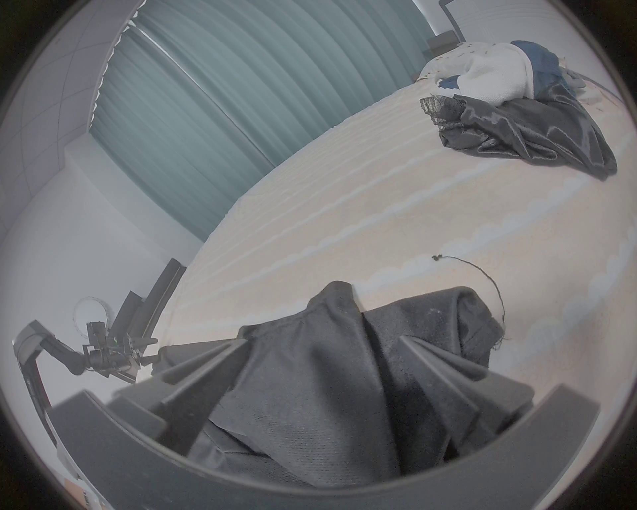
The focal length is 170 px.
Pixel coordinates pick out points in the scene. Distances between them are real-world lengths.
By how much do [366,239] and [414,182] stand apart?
0.092m

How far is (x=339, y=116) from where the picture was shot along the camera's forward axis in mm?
1076

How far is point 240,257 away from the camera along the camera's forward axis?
0.365 m

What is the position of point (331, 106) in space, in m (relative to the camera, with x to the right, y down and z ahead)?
(0.098, -1.095, 1.028)

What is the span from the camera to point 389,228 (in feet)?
0.518

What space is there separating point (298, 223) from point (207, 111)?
1629 mm

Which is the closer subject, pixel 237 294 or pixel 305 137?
pixel 237 294

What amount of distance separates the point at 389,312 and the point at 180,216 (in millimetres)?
2608

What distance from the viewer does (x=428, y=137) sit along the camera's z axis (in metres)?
0.213

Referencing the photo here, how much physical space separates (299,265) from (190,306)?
1.342 ft

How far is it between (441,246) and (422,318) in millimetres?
59

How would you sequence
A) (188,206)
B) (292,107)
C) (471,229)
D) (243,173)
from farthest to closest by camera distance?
1. (188,206)
2. (243,173)
3. (292,107)
4. (471,229)

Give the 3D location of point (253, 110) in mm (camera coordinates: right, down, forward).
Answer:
(-508, -1132, 1052)

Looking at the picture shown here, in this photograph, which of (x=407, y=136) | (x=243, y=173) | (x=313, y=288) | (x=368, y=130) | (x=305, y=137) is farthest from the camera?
(x=243, y=173)

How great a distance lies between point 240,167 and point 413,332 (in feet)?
5.799

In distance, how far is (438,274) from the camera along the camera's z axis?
4.11 inches

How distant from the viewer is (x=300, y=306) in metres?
0.165

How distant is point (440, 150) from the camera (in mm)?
178

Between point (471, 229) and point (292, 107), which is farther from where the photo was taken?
point (292, 107)

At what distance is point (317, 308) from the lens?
134mm

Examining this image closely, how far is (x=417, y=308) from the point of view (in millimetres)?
95

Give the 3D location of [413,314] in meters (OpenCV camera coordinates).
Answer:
(0.059, 0.037, 0.094)

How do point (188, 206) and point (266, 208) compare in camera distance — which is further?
point (188, 206)
